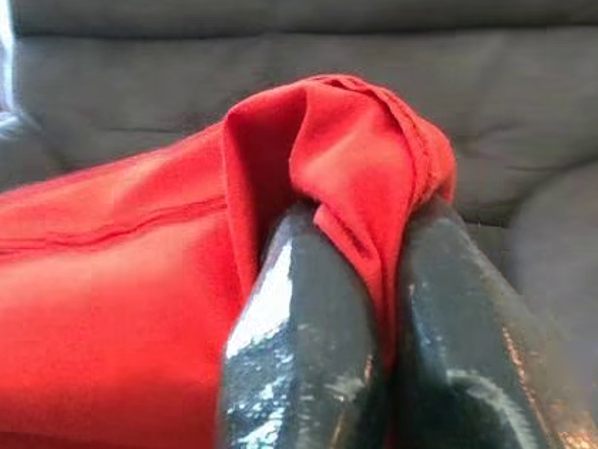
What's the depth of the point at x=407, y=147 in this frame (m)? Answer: 0.077 m from the camera.
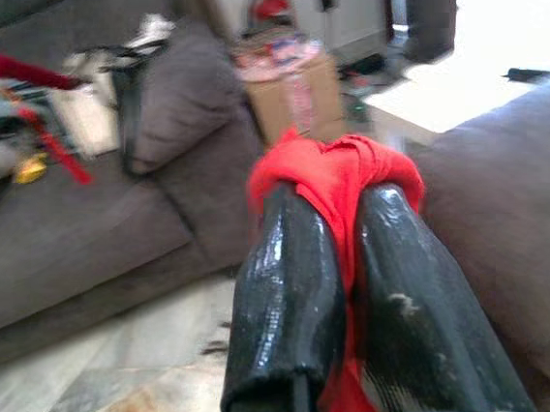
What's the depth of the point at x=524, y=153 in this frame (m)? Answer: 0.338 m from the camera.
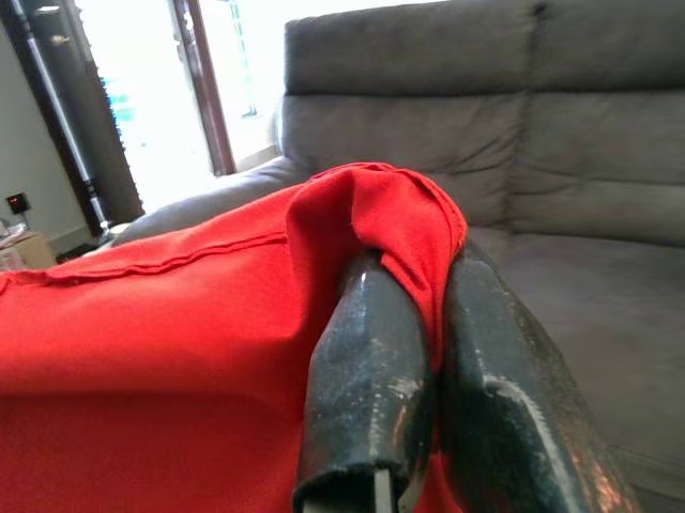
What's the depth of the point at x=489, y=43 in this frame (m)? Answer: 0.910 m from the camera.
